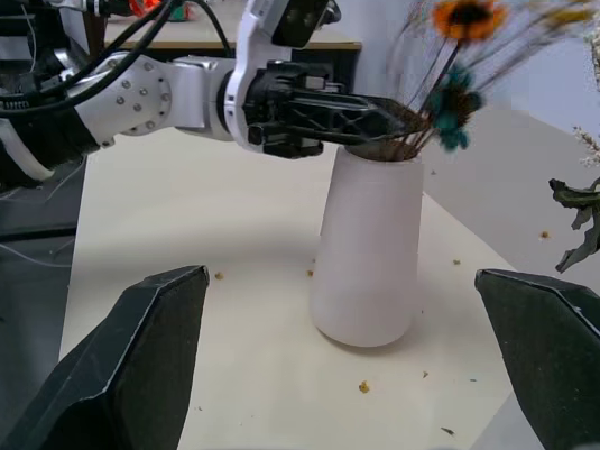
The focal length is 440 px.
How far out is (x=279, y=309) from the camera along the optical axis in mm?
364

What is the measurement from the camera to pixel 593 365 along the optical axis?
6.5 cm

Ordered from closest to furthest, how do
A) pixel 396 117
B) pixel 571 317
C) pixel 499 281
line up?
1. pixel 571 317
2. pixel 499 281
3. pixel 396 117

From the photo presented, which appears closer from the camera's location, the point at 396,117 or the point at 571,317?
the point at 571,317

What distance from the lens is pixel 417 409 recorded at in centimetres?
28.9

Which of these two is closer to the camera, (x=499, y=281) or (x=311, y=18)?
(x=499, y=281)

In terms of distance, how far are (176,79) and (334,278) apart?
180mm

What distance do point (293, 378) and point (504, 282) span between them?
23.9 cm

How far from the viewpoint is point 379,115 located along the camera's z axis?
249mm

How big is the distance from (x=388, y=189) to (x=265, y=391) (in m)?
0.157

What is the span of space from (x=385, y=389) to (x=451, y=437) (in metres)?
0.051

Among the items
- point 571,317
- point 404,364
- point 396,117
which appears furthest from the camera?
point 404,364

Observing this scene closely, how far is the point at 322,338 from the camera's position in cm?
33.8

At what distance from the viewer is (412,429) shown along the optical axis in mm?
276

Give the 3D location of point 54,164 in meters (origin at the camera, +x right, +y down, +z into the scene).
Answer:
(-0.175, -0.043, 0.316)

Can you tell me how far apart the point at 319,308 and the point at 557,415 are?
0.823ft

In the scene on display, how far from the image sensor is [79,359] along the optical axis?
0.204 feet

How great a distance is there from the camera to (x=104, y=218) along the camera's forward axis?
18.55 inches

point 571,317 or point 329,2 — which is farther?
point 329,2

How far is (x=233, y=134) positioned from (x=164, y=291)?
240 mm

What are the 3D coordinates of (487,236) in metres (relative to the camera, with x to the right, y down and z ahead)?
(0.208, 0.012, 0.484)

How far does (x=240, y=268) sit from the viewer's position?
40.7 cm

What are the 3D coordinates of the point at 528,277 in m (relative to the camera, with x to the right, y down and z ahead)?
(0.047, 0.011, 0.088)
